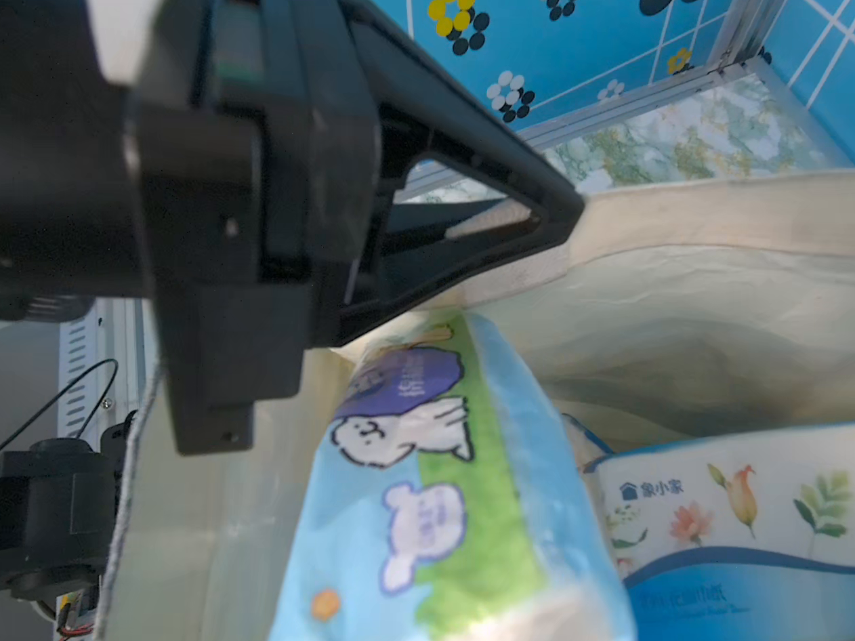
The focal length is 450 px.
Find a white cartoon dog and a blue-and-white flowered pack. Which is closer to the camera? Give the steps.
White cartoon dog: pixel (442, 539), depth ≈ 6.4 cm
Blue-and-white flowered pack: pixel (793, 539), depth ≈ 16.6 cm
Depths: 6.4 < 16.6
Closer: white cartoon dog
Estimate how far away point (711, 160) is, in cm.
49.2
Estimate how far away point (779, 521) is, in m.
0.169
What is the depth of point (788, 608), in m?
0.161
